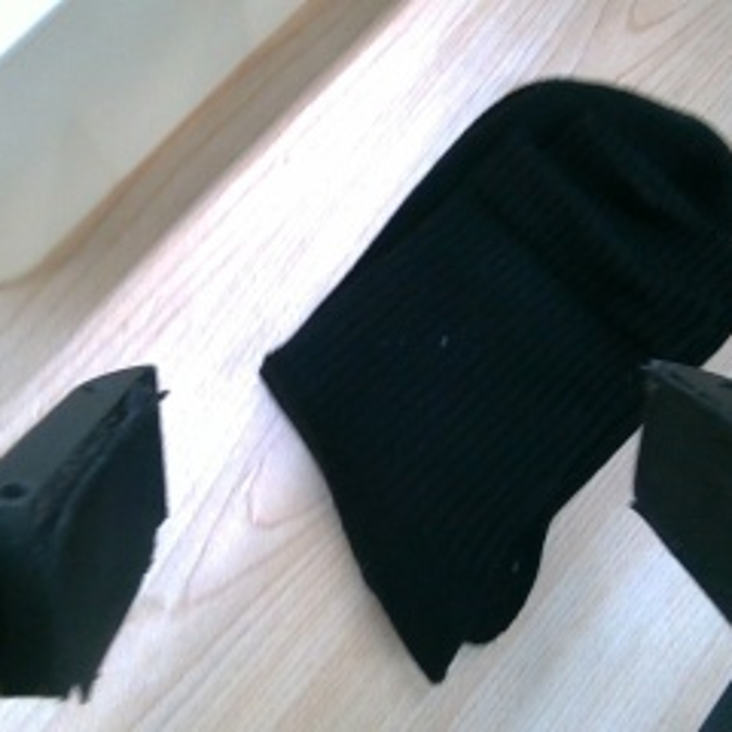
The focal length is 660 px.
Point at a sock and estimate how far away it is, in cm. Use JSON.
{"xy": [553, 266], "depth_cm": 18.7}
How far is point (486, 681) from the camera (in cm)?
17.7
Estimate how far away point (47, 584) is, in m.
0.066
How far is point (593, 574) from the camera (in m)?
0.182
